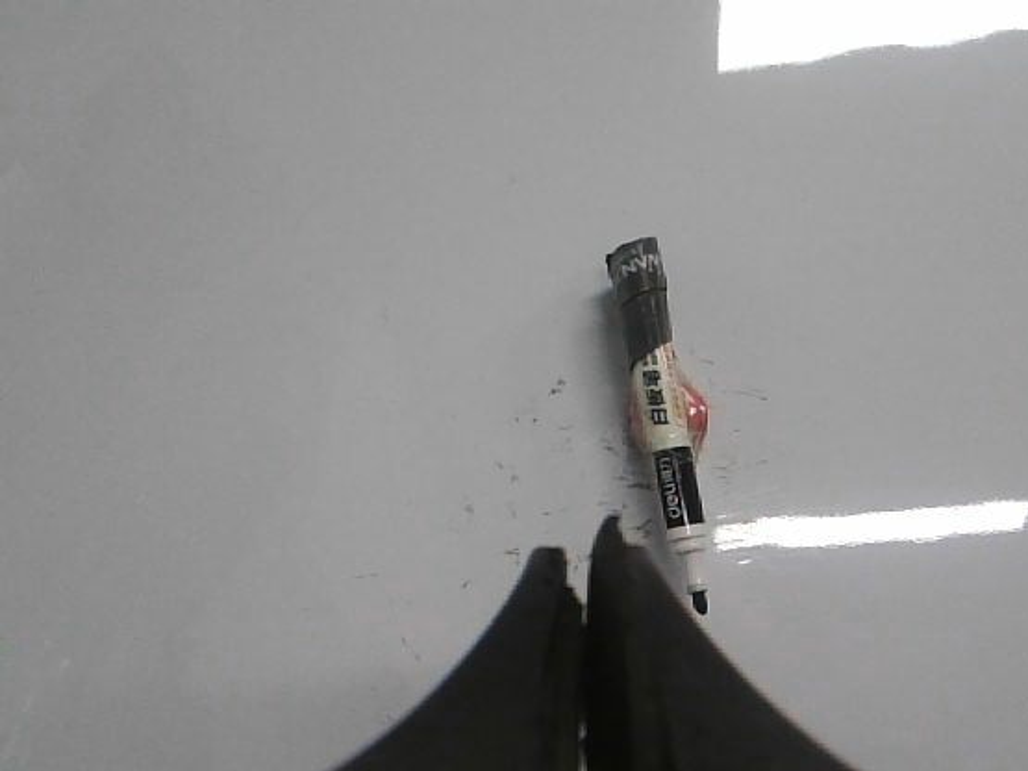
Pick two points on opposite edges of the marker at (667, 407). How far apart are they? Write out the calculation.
Actual size ≈ 13.6 cm
Edges: (640, 240), (702, 611)
Size in pixels = √((702 − 640)² + (611 − 240)²) = 376 px
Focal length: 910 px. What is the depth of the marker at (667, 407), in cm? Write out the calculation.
Distance from the camera = focal length × actual size ÷ size in pixels = 910 × 13.6 ÷ 376 = 32.9 cm
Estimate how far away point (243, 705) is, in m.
0.340
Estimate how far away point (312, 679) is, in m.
0.340
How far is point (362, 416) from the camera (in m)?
0.359
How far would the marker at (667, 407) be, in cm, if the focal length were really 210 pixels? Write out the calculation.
Distance from the camera = focal length × actual size ÷ size in pixels = 210 × 13.6 ÷ 376 = 7.6 cm
